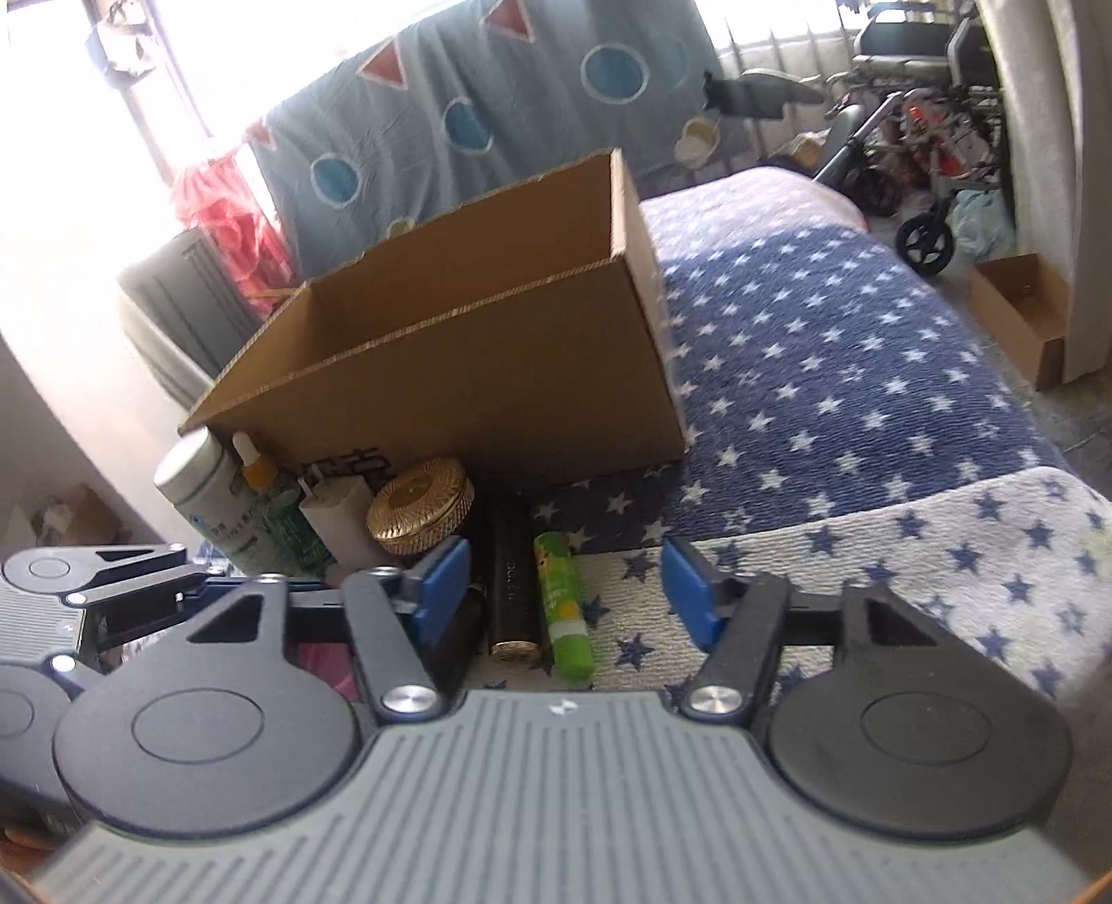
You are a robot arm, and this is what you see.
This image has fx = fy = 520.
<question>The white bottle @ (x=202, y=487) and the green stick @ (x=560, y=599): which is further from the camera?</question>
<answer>the white bottle</answer>
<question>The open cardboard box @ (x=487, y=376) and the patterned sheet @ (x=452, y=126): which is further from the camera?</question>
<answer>the patterned sheet</answer>
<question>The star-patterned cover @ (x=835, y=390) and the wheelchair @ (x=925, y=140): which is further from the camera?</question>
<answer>the wheelchair</answer>
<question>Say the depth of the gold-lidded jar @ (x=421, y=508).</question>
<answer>about 243 millimetres</answer>
